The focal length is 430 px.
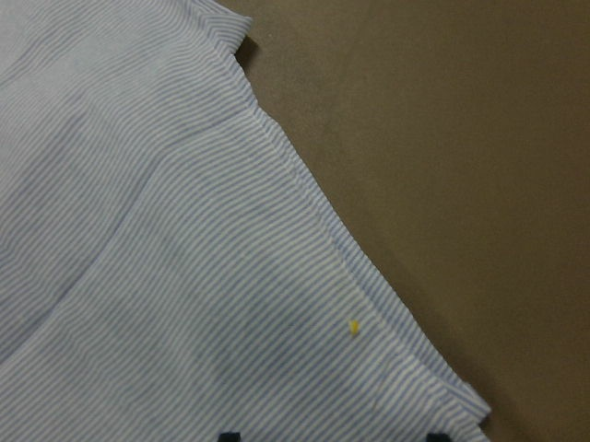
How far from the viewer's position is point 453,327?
167mm

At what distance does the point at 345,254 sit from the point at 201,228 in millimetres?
59

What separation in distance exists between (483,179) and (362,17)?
4.13 inches

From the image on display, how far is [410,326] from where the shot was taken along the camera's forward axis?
165 millimetres

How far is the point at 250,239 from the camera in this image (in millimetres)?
160

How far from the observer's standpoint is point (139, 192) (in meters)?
0.17

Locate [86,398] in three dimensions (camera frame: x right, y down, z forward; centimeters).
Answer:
(-8.2, 7.0, 16.6)

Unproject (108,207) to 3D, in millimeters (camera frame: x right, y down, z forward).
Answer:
(-78, -5, 177)

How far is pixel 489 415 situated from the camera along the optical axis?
0.512ft

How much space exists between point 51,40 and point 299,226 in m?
0.16

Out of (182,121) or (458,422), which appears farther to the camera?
(182,121)

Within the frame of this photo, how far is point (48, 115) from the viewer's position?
0.622 feet

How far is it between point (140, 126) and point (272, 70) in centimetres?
7.5

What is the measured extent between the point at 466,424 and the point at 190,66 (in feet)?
0.59

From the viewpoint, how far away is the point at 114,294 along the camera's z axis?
0.17 meters

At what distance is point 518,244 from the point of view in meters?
0.17

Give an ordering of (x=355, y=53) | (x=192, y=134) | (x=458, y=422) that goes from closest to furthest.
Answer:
1. (x=458, y=422)
2. (x=192, y=134)
3. (x=355, y=53)

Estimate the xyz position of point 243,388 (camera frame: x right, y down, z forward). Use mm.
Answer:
(-19, 60, 151)

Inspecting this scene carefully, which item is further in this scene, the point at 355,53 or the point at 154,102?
the point at 355,53

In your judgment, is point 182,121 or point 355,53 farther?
point 355,53

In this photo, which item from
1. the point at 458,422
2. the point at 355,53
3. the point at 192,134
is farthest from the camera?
the point at 355,53

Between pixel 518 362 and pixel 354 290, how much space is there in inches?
2.66

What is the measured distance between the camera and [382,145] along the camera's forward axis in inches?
7.68
